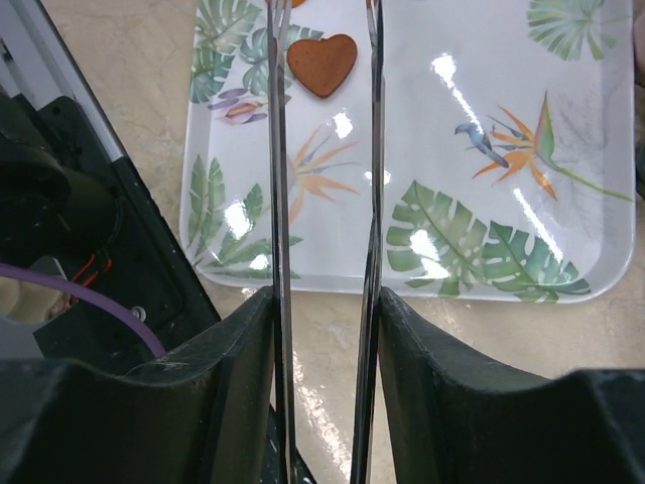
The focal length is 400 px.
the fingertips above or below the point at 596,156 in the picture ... Below
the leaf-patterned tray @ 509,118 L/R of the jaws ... Right
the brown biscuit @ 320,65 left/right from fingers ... Left: 0.6 centimeters
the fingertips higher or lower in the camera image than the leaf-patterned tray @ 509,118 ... Lower
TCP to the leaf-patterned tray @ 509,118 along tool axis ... 16.6 centimeters
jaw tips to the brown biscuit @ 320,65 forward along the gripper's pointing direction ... 20.4 centimeters
